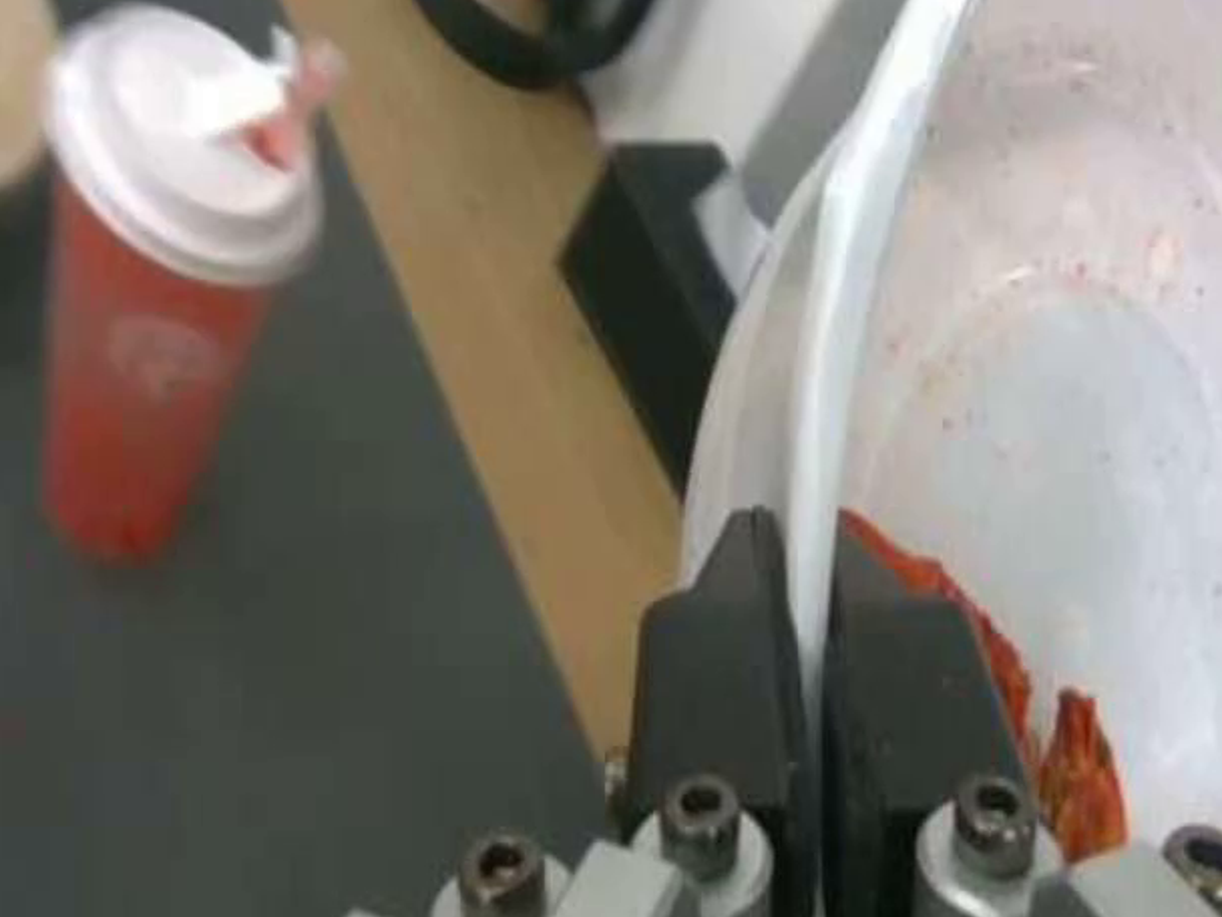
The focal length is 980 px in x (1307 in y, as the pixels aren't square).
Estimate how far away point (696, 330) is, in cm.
69.6
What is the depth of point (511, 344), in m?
0.694
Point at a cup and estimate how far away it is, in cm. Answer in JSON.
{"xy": [181, 230], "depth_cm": 34.8}
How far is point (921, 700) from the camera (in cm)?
10.2
